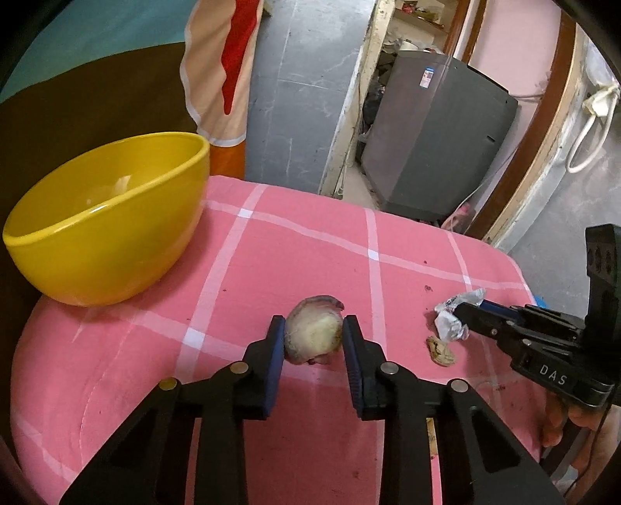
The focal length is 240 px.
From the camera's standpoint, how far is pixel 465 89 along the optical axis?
2.033 feet

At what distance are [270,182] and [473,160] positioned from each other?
0.961 m

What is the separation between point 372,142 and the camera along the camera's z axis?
121.9 centimetres

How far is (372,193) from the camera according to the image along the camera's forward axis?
1252 mm

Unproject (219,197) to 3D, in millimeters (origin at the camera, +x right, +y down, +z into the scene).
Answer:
(-75, -53, 180)

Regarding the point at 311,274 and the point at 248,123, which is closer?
the point at 311,274

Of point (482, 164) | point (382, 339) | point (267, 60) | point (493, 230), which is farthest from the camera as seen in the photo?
point (482, 164)

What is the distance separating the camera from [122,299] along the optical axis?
9.5cm

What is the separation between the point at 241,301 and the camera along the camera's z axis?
0.128 meters

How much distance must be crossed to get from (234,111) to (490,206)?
3.163 feet

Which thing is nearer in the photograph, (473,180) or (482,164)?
(482,164)

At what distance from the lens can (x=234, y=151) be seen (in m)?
0.348

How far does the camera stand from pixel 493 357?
14.4 cm

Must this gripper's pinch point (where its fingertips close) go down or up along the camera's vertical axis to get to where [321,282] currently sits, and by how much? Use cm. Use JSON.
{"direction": "up", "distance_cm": 2.2}

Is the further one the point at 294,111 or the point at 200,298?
the point at 294,111

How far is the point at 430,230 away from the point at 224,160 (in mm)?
315

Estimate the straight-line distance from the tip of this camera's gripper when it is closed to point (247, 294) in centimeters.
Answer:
4.0

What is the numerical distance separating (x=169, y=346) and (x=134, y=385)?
29mm

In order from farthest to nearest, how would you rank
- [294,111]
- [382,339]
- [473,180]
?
[473,180] → [294,111] → [382,339]

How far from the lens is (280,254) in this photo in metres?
0.159

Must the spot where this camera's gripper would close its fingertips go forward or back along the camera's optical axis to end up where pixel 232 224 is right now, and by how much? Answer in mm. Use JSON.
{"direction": "forward", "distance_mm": 33}

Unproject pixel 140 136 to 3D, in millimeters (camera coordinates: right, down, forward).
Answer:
(-132, -96, 129)

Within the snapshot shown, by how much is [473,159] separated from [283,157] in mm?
929

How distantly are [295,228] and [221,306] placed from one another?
0.281ft

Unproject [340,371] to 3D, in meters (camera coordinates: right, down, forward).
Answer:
(0.016, 0.059, 0.119)

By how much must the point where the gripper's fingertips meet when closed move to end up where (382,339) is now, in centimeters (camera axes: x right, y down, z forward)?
(4.5, 1.4, 0.9)

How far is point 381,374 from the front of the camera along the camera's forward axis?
75 millimetres
